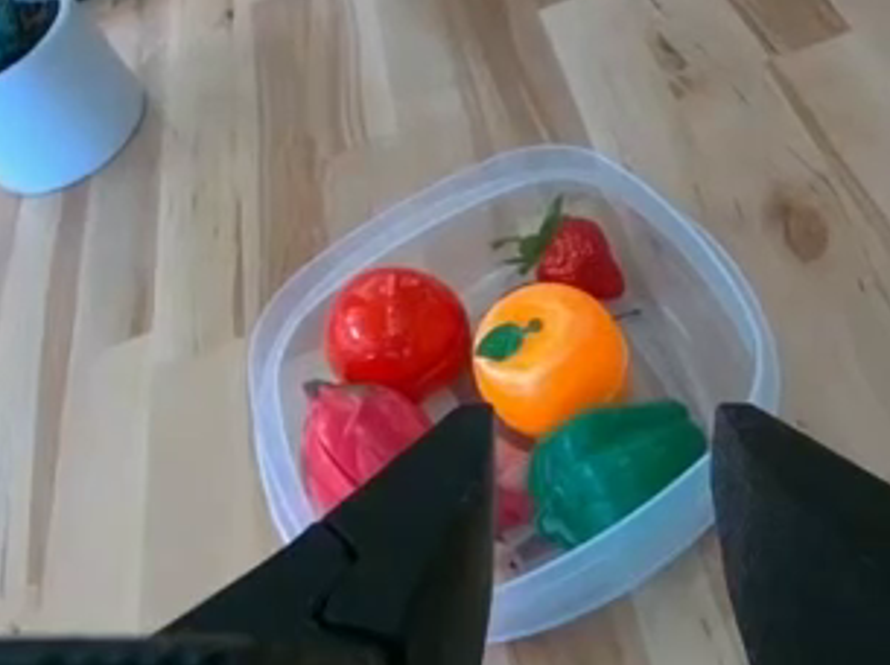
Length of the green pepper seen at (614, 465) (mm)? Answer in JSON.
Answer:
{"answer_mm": 56}
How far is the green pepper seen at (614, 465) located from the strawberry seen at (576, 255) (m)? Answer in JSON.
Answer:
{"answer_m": 0.094}
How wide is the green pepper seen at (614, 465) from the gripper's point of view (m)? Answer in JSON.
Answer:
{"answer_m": 0.034}
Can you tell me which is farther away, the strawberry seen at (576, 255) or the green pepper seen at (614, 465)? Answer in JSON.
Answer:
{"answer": "strawberry"}
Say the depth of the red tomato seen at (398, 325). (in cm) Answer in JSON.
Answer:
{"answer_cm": 33.7}
